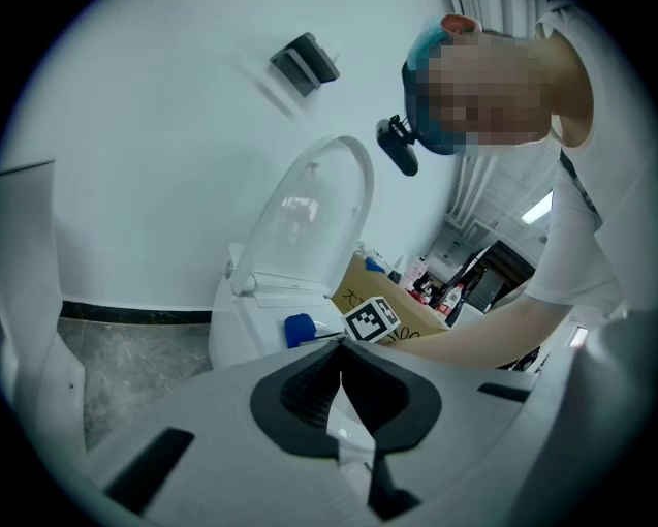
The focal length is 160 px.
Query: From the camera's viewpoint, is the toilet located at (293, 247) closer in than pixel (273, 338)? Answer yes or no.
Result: no
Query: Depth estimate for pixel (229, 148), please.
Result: Roughly 33.9 cm from the viewpoint.
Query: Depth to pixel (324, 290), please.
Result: Maybe 61.0 cm.
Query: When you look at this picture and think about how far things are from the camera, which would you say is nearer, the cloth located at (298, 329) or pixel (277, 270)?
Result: Should be the cloth located at (298, 329).
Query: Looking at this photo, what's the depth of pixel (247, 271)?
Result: Estimated at 33.5 cm.
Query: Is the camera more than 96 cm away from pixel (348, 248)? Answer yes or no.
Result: no
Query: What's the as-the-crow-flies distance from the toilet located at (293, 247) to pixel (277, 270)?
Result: Straight line: 8.3 cm.
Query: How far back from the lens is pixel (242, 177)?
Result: Around 41.2 cm.
